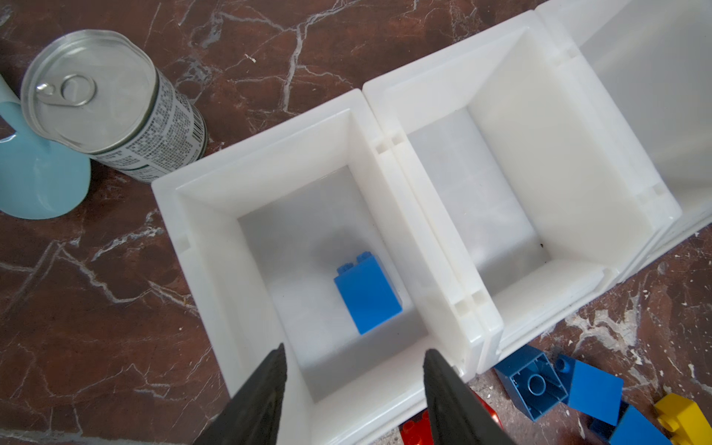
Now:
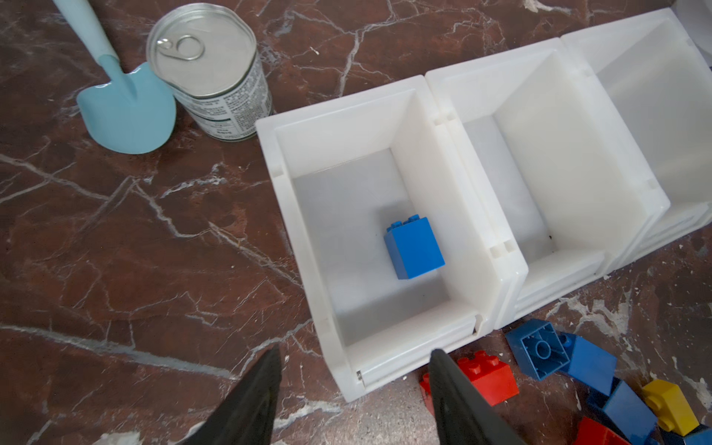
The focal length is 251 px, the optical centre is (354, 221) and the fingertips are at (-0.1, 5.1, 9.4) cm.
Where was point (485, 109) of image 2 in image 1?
[453, 106]
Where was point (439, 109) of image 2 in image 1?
[383, 131]
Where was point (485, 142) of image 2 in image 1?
[460, 140]
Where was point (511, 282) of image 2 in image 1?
[485, 340]
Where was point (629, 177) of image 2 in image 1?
[629, 183]
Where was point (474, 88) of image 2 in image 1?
[431, 89]
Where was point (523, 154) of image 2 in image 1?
[504, 152]
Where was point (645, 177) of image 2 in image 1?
[648, 181]
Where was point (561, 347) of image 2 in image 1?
[557, 379]
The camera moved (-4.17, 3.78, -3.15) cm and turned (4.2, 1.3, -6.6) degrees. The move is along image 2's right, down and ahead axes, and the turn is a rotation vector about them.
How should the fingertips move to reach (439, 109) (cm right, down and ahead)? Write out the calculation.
Match in image 1: (383, 131)
Lens distortion: small
Without the rotation = (383, 131) rotated by (-4.2, -1.3, 6.6) degrees = (386, 155)
Disparity in x = 386 − 439 = -53 px
Pixels from centre = 386 − 354 = 32 px
Depth = (focal length × move right − pixels from centre × move ahead) / disparity = (251 × (-4.17) − 32 × (-3.15)) / (-53) = (-1046.67 − (-100.8)) / (-53) = -945.87 / (-53) = 17.8 cm
Right of the camera ≈ 6.1 cm
Down from the camera ≈ -7.5 cm
From the fingertips = (right, down, depth) − fingertips = (6.1, -7.5, 17.8) − (-0.1, 5.1, 9.4) = (6.2, -12.6, 8.4) cm
Between the fingers? no
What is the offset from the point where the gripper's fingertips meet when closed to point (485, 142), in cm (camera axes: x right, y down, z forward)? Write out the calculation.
Match in image 1: (460, 140)
Lens distortion: small
Without the rotation = (460, 140) rotated by (-4.2, -1.3, 6.6) degrees = (459, 172)
Disparity in y = 172 − 142 = 30 px
Pixels from centre = 172 − 221 = -49 px
Depth = (focal length × move down − pixels from centre × move ahead) / disparity = (251 × 3.78 − (-49) × (-3.15)) / 30 = (948.78 − 154.35) / 30 = 794.43 / 30 = 26.5 cm
Right of the camera ≈ 13.9 cm
Down from the camera ≈ -7.8 cm
From the fingertips = (right, down, depth) − fingertips = (13.9, -7.8, 26.5) − (-0.1, 5.1, 9.4) = (14.0, -12.9, 17.1) cm
Between the fingers? no
